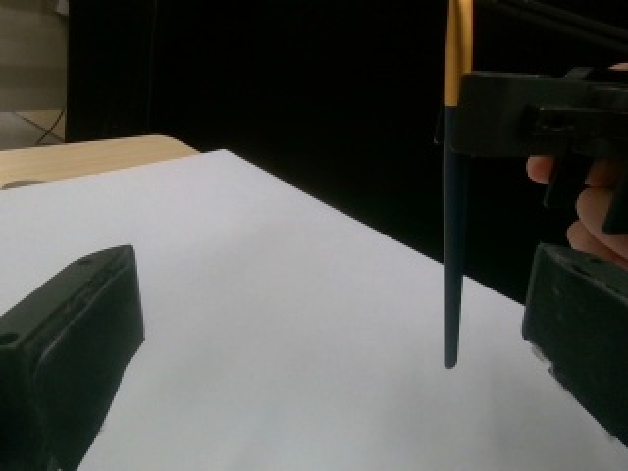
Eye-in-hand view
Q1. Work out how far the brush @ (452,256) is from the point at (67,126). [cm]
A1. About 141.5 centimetres, straight-line.

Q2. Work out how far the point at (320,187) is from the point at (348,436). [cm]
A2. About 97.0 centimetres, straight-line.

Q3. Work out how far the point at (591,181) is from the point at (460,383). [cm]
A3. About 18.6 centimetres, straight-line.

